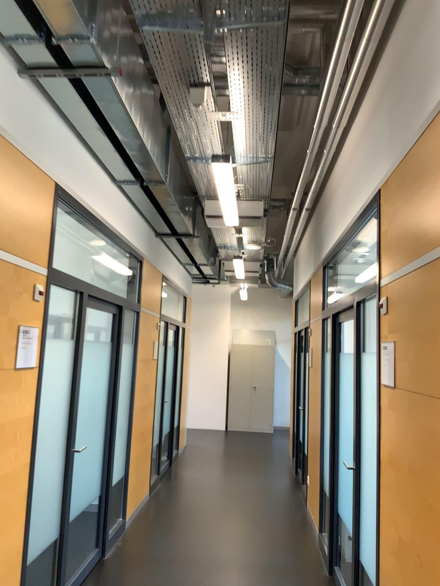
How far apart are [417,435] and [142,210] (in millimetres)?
3354

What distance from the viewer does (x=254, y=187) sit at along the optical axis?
4.43m

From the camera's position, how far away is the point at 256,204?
4.77 meters

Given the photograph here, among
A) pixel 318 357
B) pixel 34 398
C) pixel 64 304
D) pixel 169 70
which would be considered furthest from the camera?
pixel 318 357

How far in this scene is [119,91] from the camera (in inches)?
99.0

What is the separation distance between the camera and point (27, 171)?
2.41m

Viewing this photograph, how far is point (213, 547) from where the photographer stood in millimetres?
4242

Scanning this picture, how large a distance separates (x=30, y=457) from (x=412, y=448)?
1830 millimetres

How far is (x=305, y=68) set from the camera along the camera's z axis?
382cm

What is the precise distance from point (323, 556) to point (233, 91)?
3730 millimetres

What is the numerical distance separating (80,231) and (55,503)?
5.60 ft

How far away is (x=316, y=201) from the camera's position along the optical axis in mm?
4859

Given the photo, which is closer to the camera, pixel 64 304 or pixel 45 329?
pixel 45 329

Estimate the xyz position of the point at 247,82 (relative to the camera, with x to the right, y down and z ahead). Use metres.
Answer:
(0.16, -1.16, 2.78)

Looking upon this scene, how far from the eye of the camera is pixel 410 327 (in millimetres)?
2062

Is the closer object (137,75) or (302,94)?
(137,75)

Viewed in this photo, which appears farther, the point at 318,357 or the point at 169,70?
the point at 318,357

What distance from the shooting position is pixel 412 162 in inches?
82.6

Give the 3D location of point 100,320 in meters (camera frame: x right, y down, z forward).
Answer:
(-0.92, 0.26, 3.80)

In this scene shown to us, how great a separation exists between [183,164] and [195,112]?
1195mm

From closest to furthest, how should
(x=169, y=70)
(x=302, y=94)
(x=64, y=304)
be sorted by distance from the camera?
(x=169, y=70)
(x=64, y=304)
(x=302, y=94)

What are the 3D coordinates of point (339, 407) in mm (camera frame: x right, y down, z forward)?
(945, 952, 3859)

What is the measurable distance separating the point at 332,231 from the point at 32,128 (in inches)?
103
